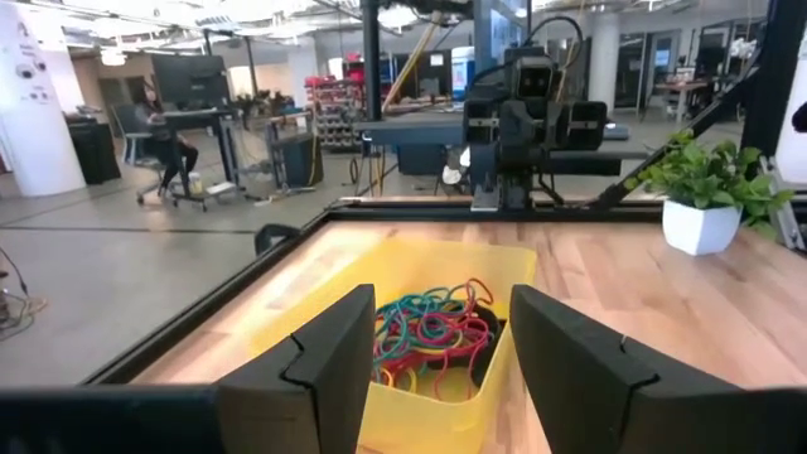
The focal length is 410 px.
Prompt: find the forward offset of the translucent yellow bin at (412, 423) from the fingertips along the approach axis
In millimetres, please. Reply in plain English.
Response: The along-axis distance from the fingertips to the translucent yellow bin works out to 94 mm.

Prompt: The translucent yellow bin — how much sideways and how much up or down to line up, in millimetres? Reply in plain English.
Response: The planar move that aligns the end effector with the translucent yellow bin is 7 mm to the left and 137 mm down.

